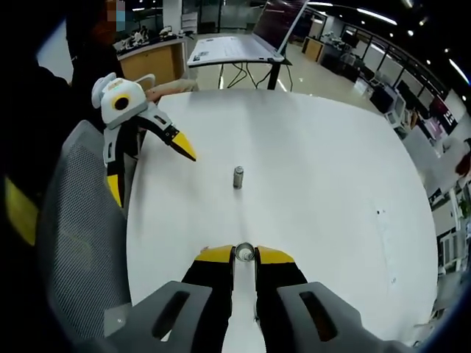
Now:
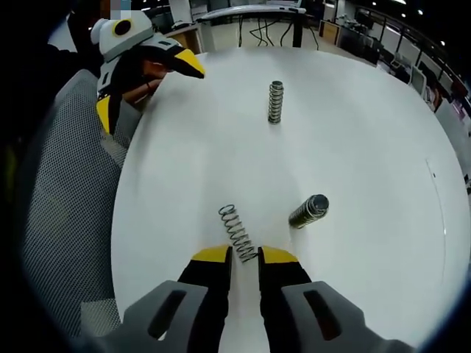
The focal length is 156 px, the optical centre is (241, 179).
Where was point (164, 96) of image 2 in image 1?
[153, 145]
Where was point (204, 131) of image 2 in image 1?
[188, 191]
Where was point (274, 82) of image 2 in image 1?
[237, 167]
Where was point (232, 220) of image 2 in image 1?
hidden
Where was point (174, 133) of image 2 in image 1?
[166, 189]
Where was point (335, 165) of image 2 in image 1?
[276, 220]
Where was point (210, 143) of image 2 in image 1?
[192, 202]
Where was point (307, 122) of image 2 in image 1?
[261, 186]
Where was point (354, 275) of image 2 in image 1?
hidden
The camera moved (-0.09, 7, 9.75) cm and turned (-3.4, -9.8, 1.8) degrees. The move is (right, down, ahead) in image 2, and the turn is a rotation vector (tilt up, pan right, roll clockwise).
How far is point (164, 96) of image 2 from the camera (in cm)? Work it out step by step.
Same point in image 1: (153, 145)
Lens distortion: too large to triangulate
Depth by eye ≈ 25.1 cm
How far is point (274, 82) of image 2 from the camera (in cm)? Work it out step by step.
Same point in image 1: (237, 167)
Lens distortion: too large to triangulate
Depth by eye ≈ 14.0 cm
